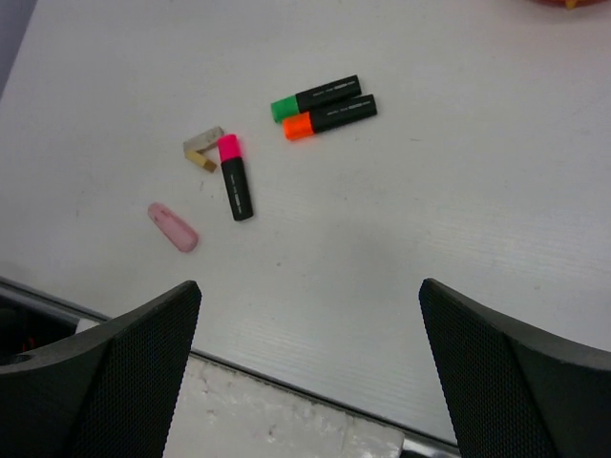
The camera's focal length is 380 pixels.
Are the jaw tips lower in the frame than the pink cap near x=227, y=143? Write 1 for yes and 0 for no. 1.
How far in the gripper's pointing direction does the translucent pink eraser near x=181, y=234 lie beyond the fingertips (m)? About 0.203 meters.
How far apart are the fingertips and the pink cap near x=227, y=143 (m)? About 0.334 meters.
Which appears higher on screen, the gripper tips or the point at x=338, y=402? The gripper tips.
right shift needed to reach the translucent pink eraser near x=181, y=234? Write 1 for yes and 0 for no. 0
